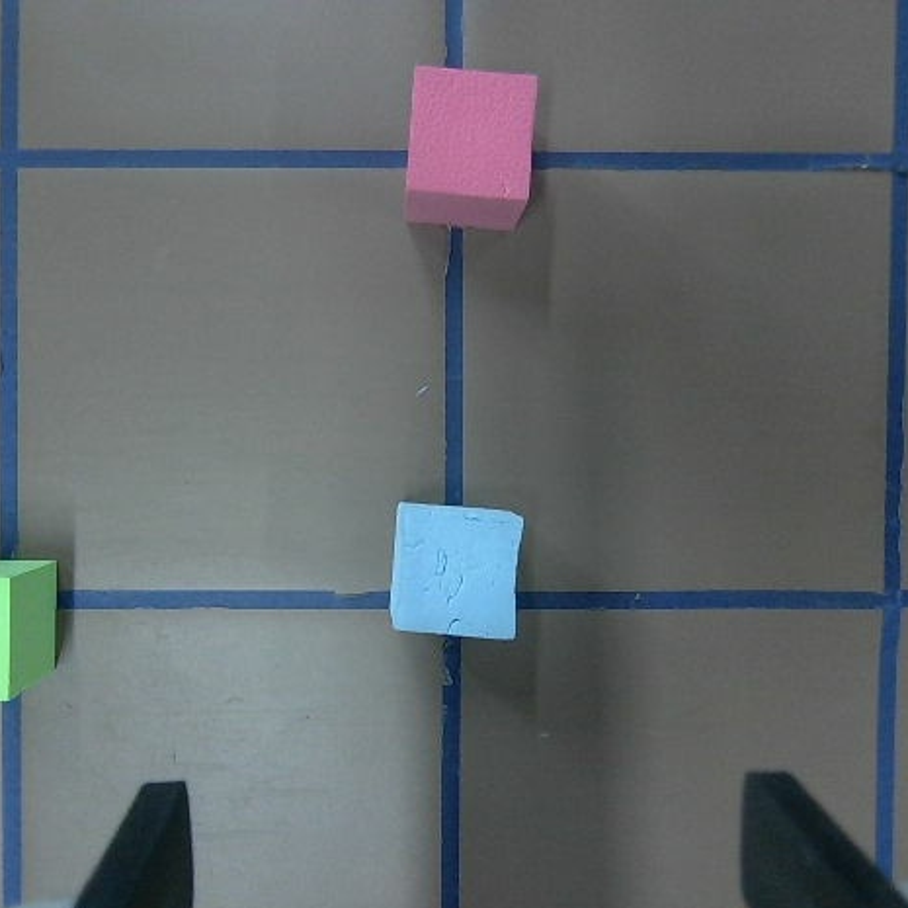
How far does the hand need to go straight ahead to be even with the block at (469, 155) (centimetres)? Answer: Looks like 29.0cm.
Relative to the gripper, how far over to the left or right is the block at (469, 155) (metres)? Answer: Looks like 0.023m right.
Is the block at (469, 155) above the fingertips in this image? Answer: Yes.
